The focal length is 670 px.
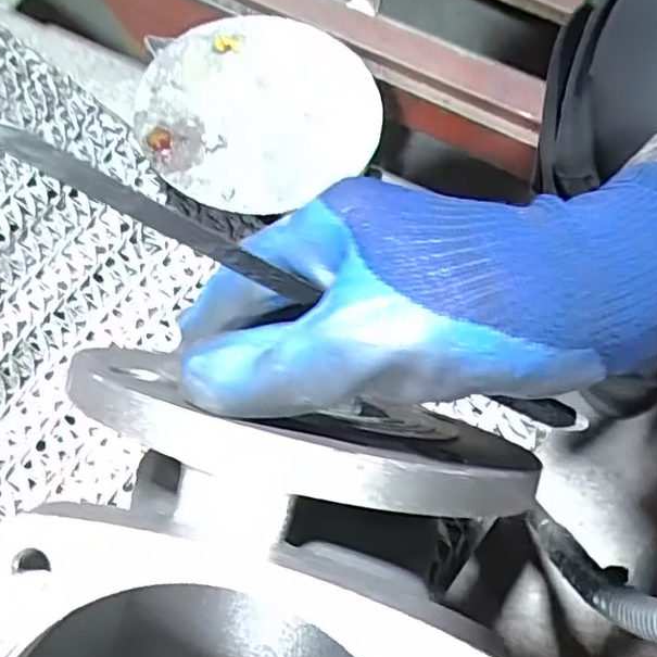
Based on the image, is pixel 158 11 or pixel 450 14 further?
pixel 450 14

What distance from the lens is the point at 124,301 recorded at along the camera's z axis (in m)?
0.457

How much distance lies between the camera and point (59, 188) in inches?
19.16

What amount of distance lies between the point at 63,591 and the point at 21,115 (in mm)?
426

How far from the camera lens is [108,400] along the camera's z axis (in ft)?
0.651

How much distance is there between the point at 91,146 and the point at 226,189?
0.417 ft

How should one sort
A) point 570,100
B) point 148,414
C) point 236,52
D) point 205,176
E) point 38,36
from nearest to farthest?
point 148,414
point 570,100
point 205,176
point 236,52
point 38,36

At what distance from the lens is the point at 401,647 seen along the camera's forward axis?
0.530 feet

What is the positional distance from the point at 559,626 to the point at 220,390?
520 millimetres

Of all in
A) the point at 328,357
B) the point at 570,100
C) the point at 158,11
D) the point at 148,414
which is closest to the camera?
the point at 328,357

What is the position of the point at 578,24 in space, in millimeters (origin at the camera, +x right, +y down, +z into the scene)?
(104, -127, 281)

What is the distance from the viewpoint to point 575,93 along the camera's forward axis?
30.0 cm

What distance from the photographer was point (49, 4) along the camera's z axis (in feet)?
2.572

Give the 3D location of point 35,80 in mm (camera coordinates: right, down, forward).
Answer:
(-220, -186, 509)

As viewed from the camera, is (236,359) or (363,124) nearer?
(236,359)

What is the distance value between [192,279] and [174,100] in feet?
0.404

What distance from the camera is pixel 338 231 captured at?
18.7 cm

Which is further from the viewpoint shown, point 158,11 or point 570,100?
point 158,11

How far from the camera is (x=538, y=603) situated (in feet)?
1.914

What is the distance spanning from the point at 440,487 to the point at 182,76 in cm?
38.1

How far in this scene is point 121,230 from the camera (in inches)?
18.70

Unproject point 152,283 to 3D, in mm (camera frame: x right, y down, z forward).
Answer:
(-120, -30, 462)

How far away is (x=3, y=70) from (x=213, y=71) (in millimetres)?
168
